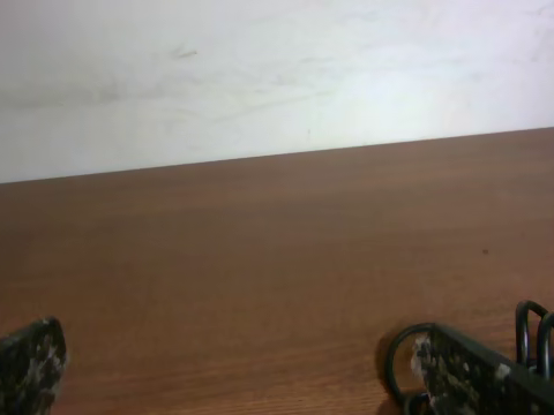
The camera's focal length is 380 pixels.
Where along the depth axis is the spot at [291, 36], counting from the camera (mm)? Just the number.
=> 543
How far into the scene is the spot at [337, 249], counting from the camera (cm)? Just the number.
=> 40.2
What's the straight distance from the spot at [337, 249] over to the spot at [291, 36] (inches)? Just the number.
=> 12.9
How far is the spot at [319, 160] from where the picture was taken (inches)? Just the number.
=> 23.6
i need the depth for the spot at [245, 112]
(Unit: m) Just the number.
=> 0.590
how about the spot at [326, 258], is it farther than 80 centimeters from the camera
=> no
